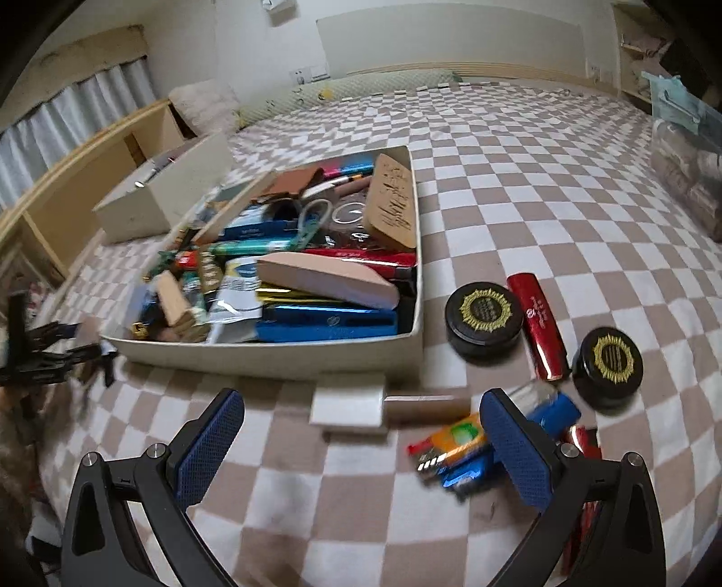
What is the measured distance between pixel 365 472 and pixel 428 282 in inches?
5.34

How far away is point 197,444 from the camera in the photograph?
0.223 ft

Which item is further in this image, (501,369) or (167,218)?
(167,218)

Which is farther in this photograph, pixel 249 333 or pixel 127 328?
pixel 127 328

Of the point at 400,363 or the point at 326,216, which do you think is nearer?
the point at 400,363

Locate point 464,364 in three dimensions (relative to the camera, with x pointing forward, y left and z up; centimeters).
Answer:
(15.5, -5.9, -3.1)

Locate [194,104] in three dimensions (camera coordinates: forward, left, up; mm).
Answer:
(677, 633, 771)

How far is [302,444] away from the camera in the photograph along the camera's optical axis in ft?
0.469

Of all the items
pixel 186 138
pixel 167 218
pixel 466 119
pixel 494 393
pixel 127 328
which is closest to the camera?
pixel 494 393

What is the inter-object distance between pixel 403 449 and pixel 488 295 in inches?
4.04

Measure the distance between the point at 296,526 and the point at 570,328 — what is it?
199 mm

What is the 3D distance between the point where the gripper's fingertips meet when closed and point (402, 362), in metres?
0.022

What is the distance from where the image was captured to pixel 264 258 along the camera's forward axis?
0.541 feet

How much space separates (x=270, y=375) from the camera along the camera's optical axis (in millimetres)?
167

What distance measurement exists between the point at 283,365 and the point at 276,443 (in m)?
0.048

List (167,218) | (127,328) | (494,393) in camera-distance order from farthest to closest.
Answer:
(167,218)
(127,328)
(494,393)

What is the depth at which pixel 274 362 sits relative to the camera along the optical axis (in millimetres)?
149

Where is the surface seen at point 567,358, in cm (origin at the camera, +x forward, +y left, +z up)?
(12.9, -11.9, -2.8)

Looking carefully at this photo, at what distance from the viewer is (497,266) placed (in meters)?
0.193

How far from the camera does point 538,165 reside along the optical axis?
0.289 m

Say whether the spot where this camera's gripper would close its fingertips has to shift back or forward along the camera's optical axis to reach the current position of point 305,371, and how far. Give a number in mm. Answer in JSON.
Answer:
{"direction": "forward", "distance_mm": 25}

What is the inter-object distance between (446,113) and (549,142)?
266 millimetres

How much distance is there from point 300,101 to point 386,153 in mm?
882

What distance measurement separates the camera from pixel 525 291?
0.161m

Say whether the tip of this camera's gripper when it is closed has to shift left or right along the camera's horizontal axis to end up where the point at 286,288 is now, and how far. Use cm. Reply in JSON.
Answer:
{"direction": "left", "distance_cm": 4.9}

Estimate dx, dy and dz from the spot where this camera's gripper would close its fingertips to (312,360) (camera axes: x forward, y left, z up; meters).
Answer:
(0.012, 0.028, 0.011)

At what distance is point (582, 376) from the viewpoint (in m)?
0.116
